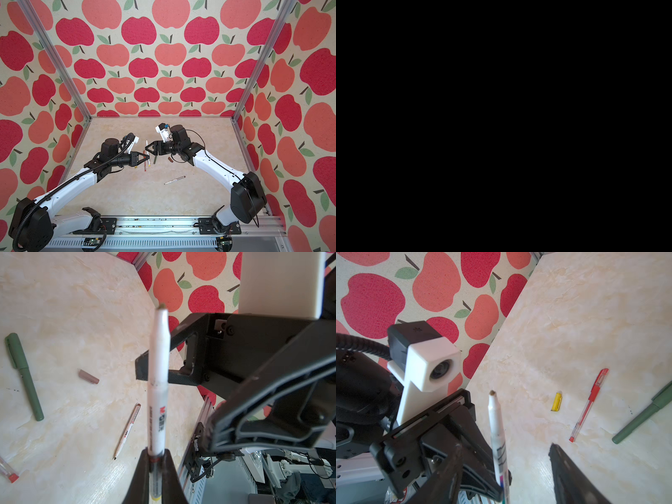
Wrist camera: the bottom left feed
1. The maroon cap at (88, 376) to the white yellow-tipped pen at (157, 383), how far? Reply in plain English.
As the crow flies, the maroon cap at (88, 376) to the white yellow-tipped pen at (157, 383) is 26.5 centimetres.
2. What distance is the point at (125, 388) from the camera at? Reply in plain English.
Looking through the camera, the point at (125, 388) is about 35.7 centimetres away.
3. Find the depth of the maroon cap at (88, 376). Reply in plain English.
In camera coordinates, the maroon cap at (88, 376) has a depth of 27.9 centimetres.
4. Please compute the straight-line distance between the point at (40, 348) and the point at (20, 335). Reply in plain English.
The Euclidean distance from the point at (40, 348) to the point at (20, 335) measures 3.2 centimetres.
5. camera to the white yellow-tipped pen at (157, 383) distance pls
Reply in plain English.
Measured from the camera, the white yellow-tipped pen at (157, 383) is 6.8 centimetres away.
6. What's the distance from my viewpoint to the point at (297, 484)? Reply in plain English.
The point at (297, 484) appears at a camera distance of 186.5 centimetres.
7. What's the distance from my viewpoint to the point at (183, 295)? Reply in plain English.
The estimated depth of the point at (183, 295) from the camera is 67.3 centimetres.
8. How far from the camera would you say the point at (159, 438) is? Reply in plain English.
The distance from the camera to the point at (159, 438) is 8.3 centimetres.
